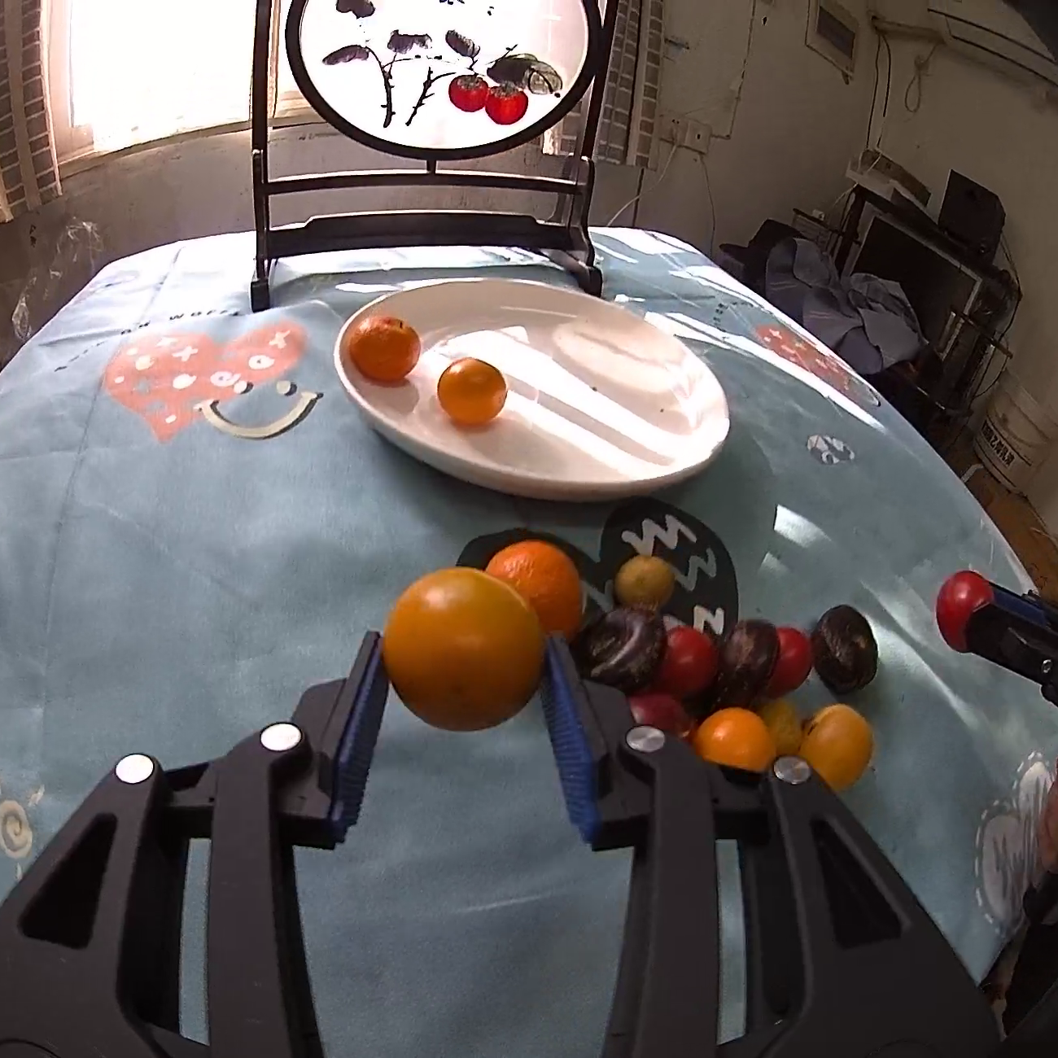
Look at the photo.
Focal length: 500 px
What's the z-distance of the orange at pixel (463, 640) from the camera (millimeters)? 101mm
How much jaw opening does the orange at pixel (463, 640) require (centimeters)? 3.8cm
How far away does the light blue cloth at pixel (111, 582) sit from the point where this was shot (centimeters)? 19.0cm
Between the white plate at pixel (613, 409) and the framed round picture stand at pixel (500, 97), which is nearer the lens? the white plate
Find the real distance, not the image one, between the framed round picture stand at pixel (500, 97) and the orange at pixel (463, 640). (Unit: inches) 20.0in
